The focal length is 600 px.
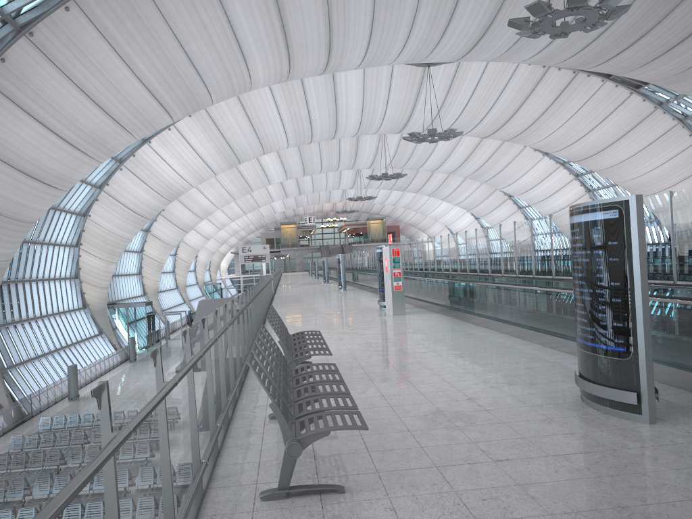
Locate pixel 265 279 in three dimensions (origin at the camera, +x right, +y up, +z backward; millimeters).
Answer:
(-2772, -684, -20569)

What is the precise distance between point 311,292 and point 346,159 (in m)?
34.4

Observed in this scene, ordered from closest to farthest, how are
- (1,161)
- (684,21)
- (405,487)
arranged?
(405,487), (1,161), (684,21)

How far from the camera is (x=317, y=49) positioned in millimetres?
27653

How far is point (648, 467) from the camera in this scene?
395 centimetres

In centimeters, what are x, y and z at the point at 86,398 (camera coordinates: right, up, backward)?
(-92, -49, -212)

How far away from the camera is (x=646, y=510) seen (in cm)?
331

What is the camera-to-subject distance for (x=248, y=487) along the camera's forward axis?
158 inches

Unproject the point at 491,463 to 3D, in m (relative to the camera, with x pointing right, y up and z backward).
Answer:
(1.02, -1.43, -4.21)

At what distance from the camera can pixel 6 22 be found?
67.1ft

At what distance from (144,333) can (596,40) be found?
38.8 metres

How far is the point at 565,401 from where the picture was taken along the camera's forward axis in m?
5.78

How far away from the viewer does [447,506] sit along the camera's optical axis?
3521 millimetres

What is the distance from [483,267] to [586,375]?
37.3 feet

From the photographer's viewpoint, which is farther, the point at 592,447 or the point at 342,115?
the point at 342,115

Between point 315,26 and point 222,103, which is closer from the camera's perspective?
point 315,26

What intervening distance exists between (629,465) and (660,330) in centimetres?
295

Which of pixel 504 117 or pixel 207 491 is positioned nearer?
pixel 207 491

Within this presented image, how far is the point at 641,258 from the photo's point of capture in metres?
4.89

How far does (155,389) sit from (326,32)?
25.5 metres

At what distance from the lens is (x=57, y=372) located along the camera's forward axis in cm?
3477

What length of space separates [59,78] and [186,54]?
499 cm

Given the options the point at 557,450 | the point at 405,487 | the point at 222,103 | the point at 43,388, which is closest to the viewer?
the point at 405,487
